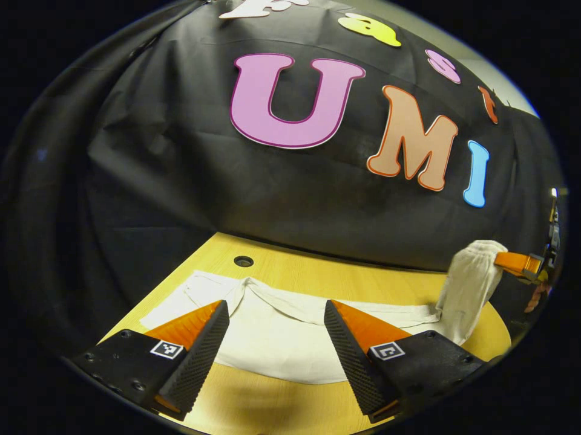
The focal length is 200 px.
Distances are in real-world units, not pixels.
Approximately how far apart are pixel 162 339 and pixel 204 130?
0.513 meters

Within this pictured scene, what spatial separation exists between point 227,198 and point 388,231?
48.2cm

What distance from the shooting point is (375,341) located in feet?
0.255

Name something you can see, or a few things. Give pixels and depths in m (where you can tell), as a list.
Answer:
- black cloth wall (206, 181): 0.488 m
- yellow wooden tabletop (285, 405)
- trousers (279, 338): 0.274 m

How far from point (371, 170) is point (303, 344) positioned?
0.470m

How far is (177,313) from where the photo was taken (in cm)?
27.0

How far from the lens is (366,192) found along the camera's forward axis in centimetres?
48.6

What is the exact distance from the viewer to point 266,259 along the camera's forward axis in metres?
0.533

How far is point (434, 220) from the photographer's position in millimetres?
499

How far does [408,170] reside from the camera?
1.479 feet

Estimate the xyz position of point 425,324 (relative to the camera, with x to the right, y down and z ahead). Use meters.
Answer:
(0.346, 0.301, 0.325)

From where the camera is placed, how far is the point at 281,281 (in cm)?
45.2

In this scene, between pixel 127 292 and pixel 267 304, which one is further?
pixel 127 292

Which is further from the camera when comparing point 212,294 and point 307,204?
point 307,204

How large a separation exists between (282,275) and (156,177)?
1.536 feet

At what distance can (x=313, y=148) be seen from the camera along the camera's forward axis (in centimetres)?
44.4

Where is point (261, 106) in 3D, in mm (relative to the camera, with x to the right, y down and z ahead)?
(-66, -313, 401)
